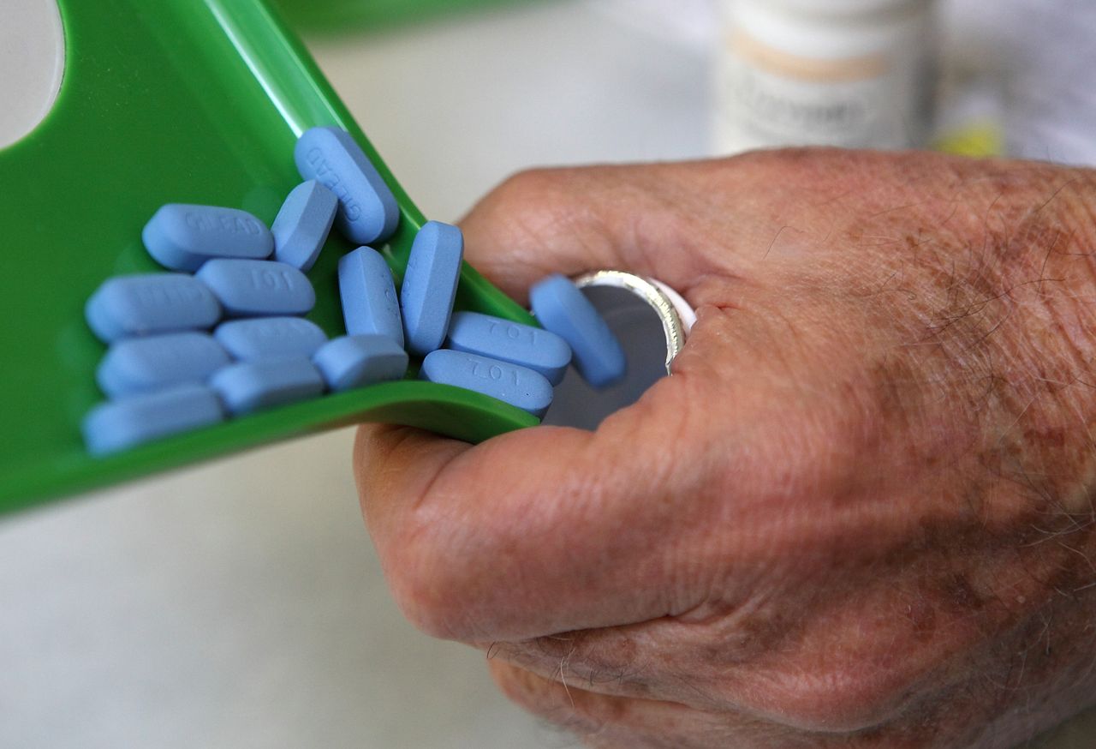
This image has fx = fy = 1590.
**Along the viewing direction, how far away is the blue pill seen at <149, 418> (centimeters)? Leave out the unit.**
20.9

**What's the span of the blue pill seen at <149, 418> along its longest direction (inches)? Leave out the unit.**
0.7

